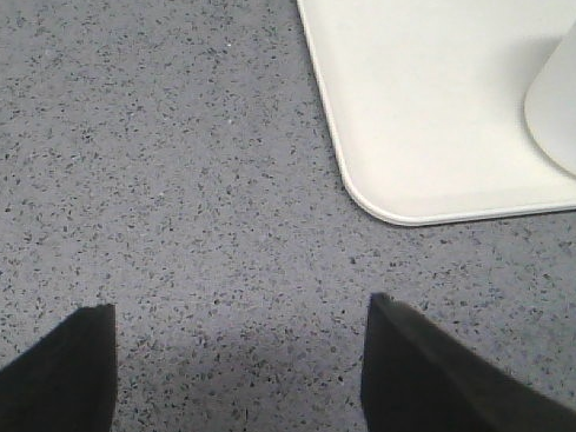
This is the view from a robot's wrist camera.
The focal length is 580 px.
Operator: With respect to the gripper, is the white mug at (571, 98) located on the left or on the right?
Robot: right
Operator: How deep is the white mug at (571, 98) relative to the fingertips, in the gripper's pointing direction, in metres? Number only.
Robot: 0.197
